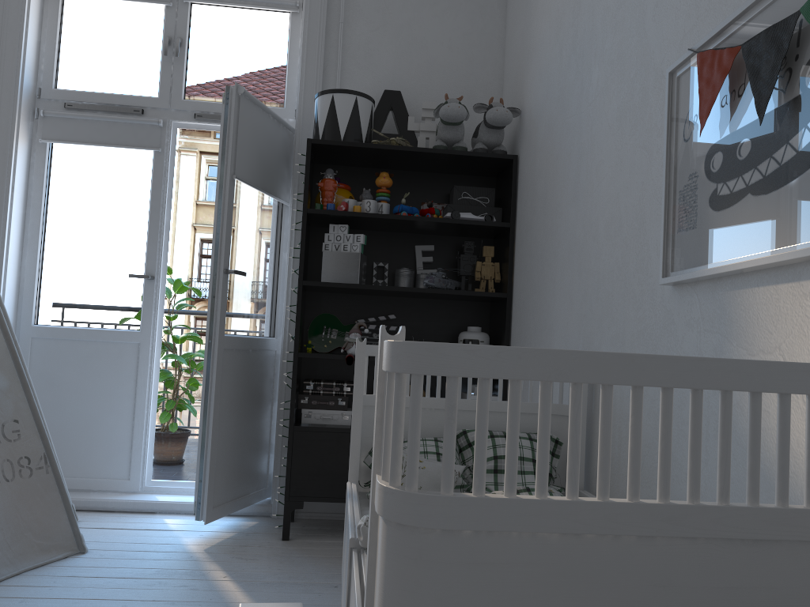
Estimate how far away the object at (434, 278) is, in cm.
313.6
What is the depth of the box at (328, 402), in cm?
309.8
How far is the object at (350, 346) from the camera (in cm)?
293.7
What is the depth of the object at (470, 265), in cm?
320.3
